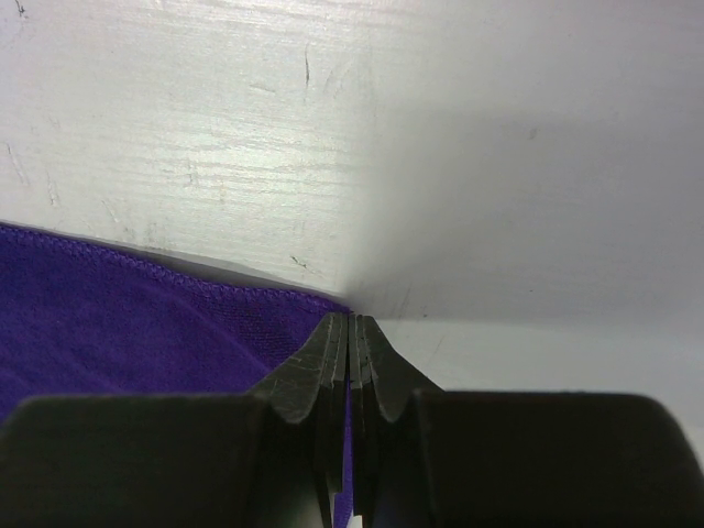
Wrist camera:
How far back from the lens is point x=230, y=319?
16 cm
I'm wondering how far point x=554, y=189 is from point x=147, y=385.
18 cm
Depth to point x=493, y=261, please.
13 cm
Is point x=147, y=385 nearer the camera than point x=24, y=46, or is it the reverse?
point x=24, y=46
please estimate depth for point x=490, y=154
12 cm
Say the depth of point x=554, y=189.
12 cm
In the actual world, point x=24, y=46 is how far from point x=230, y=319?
10 cm
